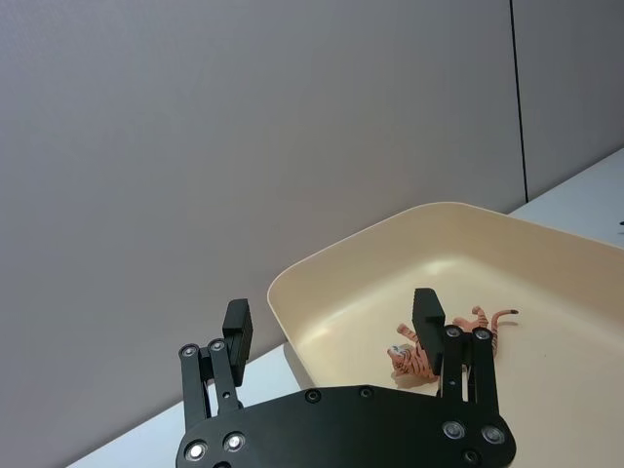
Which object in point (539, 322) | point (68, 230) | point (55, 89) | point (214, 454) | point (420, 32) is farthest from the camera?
point (420, 32)

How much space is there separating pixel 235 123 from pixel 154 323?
199 mm

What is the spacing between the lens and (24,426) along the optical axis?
328 mm

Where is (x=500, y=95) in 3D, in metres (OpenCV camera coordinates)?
(0.234, -0.167, 0.478)

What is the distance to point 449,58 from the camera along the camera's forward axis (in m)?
0.43

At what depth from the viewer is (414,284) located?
1.461 ft

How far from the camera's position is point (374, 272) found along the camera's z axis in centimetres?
44.5

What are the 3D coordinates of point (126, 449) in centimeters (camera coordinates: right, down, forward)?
(-17.1, 20.2, 34.7)

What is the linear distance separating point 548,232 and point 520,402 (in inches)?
5.76

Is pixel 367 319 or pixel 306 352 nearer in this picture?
pixel 306 352

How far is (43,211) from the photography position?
0.29m

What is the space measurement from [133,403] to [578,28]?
697mm

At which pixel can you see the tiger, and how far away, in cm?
(414, 363), 31.3 cm

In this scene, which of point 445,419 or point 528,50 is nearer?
point 445,419

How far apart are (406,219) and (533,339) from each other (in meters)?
0.18

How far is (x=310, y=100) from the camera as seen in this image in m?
0.37

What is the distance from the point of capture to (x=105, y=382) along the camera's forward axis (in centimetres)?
35.1

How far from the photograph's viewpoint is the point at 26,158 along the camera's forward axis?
0.925ft
